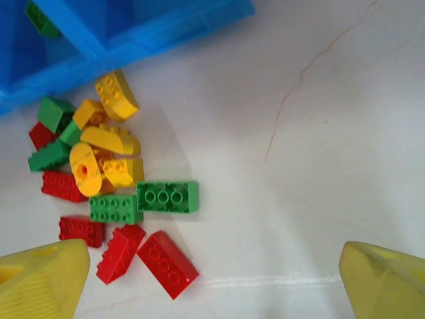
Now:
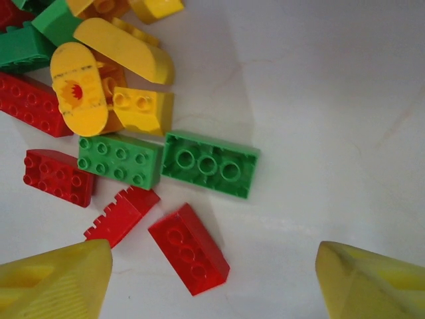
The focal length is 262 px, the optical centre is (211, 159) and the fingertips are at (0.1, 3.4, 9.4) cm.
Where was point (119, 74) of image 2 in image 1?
[110, 155]
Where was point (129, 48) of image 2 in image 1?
[108, 138]
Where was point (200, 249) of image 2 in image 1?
[171, 259]
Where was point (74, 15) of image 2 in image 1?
[80, 129]
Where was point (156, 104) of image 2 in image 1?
[127, 166]
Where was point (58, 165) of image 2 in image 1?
[79, 221]
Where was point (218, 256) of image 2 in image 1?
[187, 264]
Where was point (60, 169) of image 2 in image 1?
[80, 224]
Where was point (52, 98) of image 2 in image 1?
[72, 178]
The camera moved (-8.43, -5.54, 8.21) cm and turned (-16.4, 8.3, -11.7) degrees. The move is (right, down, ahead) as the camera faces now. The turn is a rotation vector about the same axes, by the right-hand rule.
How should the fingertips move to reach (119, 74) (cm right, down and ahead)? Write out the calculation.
Same point in image 1: (110, 155)
Lens distortion: small
With the camera's turn undone = (110, 155) rotated by (16.4, -8.3, 11.7) degrees = (67, 47)
Parallax in x = 67 - 119 = -52 px
Pixels from centre = 67 - 211 = -144 px
Depth = (focal length * move right - pixels from centre * move ahead) / parallax = (262 * (-8.43) - (-144) * 8.21) / (-52) = (-2208.66 - (-1182.24)) / (-52) = -1026.42 / (-52) = 19.7 cm
Right of the camera = (x - centre x) * depth / focal length = (119 - 211) * 19.7 / 262 = -6.9 cm
Down from the camera = (y - centre y) * depth / focal length = (74 - 159) * 19.7 / 262 = -6.4 cm
From the fingertips = (right, down, depth) - fingertips = (-6.9, -6.4, 19.7) - (0.1, 3.4, 9.4) = (-7.0, -9.8, 10.3) cm
Would closing now pinch that exact spot? no
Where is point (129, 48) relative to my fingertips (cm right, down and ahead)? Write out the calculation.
Same point in image 1: (108, 138)
Lens distortion: small
With the camera's turn undone = (108, 138) rotated by (16.4, -8.3, 11.7) degrees = (66, 25)
Parallax in x = 66 - 129 = -63 px
Pixels from centre = 66 - 211 = -145 px
Depth = (focal length * move right - pixels from centre * move ahead) / parallax = (262 * (-8.43) - (-145) * 8.21) / (-63) = (-2208.66 - (-1190.45)) / (-63) = -1018.21 / (-63) = 16.2 cm
Right of the camera = (x - centre x) * depth / focal length = (129 - 211) * 16.2 / 262 = -5.1 cm
Down from the camera = (y - centre y) * depth / focal length = (48 - 159) * 16.2 / 262 = -6.9 cm
From the fingertips = (right, down, depth) - fingertips = (-5.1, -6.9, 16.2) - (0.1, 3.4, 9.4) = (-5.2, -10.3, 6.8) cm
Would closing now pinch that exact spot? no
